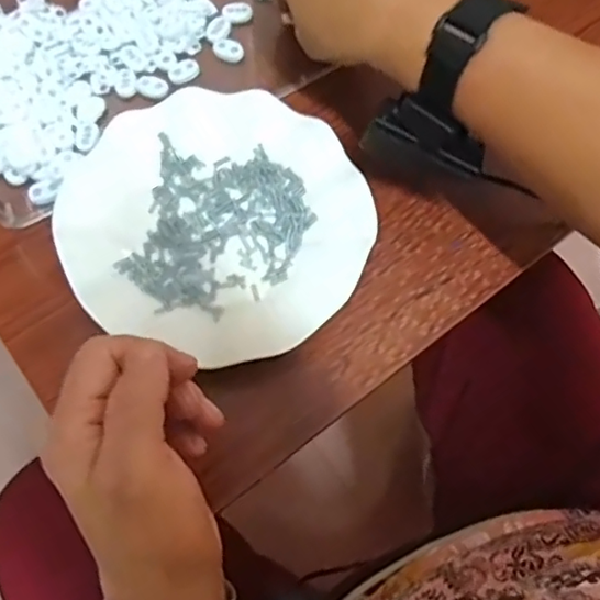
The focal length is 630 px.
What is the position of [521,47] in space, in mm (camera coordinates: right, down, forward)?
(111, -126, 317)

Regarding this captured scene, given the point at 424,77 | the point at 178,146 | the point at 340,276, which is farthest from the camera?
the point at 178,146

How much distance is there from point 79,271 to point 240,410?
0.124 meters

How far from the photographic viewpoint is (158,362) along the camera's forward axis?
26.0cm

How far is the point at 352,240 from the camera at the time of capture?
1.268ft

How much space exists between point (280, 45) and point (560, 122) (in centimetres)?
22.9

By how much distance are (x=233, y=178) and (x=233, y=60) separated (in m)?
0.096

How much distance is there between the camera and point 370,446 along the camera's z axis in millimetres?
898

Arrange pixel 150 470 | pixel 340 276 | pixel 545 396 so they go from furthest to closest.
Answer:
1. pixel 545 396
2. pixel 340 276
3. pixel 150 470

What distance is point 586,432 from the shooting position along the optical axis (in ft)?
1.502

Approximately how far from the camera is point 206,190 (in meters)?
0.412

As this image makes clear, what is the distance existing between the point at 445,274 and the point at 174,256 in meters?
0.172

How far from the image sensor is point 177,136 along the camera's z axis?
42.1 cm

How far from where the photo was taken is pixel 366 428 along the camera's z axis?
0.901m

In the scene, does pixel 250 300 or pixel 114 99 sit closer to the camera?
pixel 250 300

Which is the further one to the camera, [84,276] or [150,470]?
[84,276]

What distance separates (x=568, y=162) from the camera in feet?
0.998

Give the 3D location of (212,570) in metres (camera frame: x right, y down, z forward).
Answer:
(-0.035, 0.109, 0.255)

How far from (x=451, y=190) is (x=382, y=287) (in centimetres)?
9.6

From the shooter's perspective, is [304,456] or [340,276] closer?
[340,276]

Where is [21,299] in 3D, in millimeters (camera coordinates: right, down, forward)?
(-173, 0, 393)

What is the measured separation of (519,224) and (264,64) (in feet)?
0.701

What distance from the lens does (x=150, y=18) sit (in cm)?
45.2
